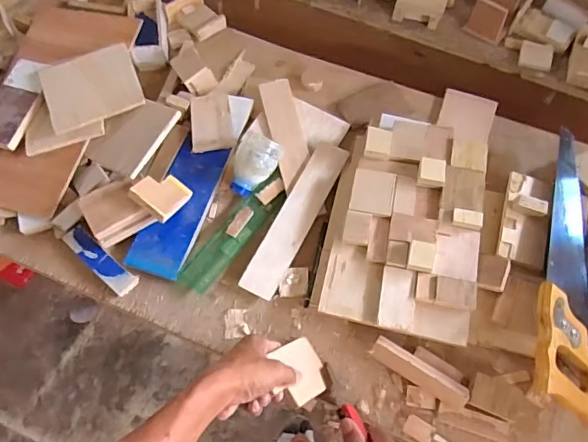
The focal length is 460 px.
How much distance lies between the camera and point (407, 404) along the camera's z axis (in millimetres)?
581

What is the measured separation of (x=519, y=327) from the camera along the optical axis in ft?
1.920

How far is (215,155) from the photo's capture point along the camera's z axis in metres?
0.710

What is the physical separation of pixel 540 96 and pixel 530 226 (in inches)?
14.47

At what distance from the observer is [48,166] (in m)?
0.693

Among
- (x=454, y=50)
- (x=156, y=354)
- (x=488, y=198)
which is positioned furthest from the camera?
(x=156, y=354)

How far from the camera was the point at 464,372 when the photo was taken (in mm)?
599

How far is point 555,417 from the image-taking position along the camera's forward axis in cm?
57.4

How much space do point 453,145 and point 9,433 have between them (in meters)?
1.354

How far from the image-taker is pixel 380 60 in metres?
0.965

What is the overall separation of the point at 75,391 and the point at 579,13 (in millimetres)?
1482

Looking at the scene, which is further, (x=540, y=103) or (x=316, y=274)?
(x=540, y=103)

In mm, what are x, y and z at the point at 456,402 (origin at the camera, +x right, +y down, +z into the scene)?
(205, 229, 581)

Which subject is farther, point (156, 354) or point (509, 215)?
point (156, 354)

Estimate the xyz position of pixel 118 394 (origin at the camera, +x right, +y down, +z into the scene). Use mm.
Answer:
(-497, 490, 1305)

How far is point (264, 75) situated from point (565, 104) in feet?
1.845

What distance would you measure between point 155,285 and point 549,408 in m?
0.540

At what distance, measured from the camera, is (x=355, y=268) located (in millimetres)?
628

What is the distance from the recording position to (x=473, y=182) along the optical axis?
0.656 metres

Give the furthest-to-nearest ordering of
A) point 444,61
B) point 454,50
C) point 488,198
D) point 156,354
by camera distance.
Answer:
point 156,354 → point 444,61 → point 454,50 → point 488,198

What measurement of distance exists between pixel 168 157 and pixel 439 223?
0.414 meters

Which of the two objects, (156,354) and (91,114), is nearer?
(91,114)

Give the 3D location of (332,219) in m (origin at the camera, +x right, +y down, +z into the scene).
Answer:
(0.056, -0.003, 0.667)
